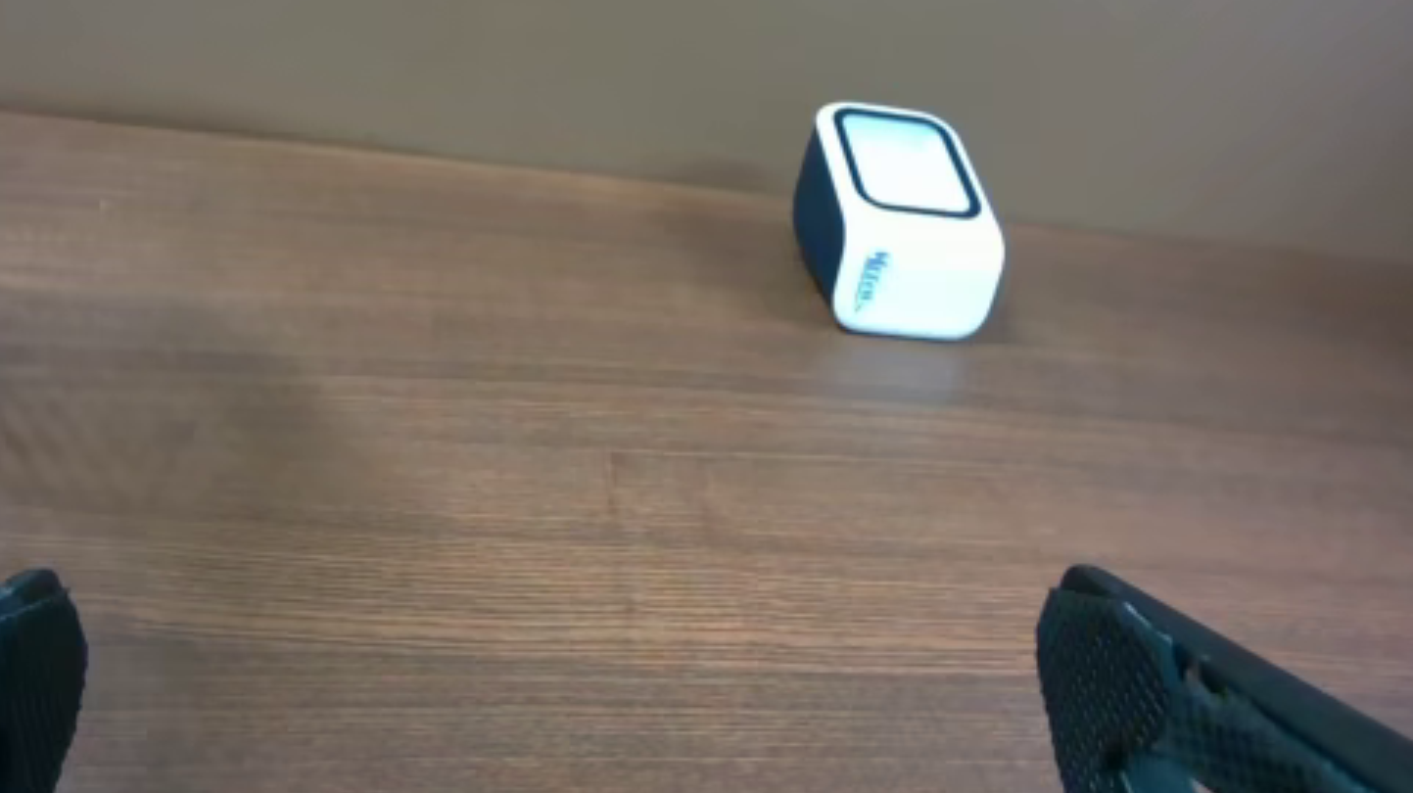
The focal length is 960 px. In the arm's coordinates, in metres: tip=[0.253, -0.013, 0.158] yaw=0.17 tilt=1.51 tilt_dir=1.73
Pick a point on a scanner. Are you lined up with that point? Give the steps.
Scanner: pixel (900, 227)
Going straight down, the gripper lands: below the image
Offset right in the image ~ 0.190 m
Offset up in the image ~ 0.374 m
Image right, in the arm's axes = (cos(yaw), sin(yaw)) = (cos(0.17), sin(0.17)) = (0.986, 0.169)
Image up, in the arm's axes = (-sin(yaw), cos(yaw)) = (-0.169, 0.986)
Move = offset right * image right + offset up * image up = 0.190 * (0.986, 0.169) + 0.374 * (-0.169, 0.986) = (0.124, 0.401) m
New position = tip + move = (0.253, -0.013) + (0.124, 0.401) = (0.377, 0.388) m
Length of the move = sqrt(0.124**2 + 0.401**2) = 0.420 m
Lined up (within 0.02 m)? 0.420 >= 0.02, so no
